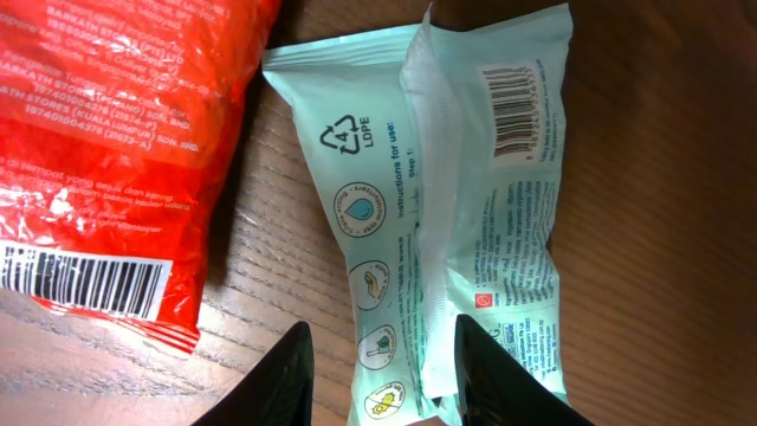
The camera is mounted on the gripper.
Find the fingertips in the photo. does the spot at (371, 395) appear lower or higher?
lower
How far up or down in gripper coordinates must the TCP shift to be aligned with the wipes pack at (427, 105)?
up: 53 mm
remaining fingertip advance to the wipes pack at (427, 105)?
roughly 43 mm
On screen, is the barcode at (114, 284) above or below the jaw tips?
above
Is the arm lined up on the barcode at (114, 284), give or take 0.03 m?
no
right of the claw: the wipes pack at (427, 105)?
yes
